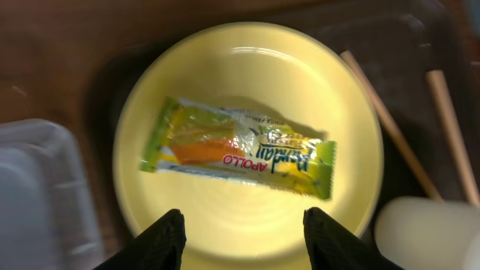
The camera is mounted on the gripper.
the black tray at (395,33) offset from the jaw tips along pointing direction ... 0.14 meters
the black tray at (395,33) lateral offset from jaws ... right 0.13 meters
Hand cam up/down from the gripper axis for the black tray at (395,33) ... up
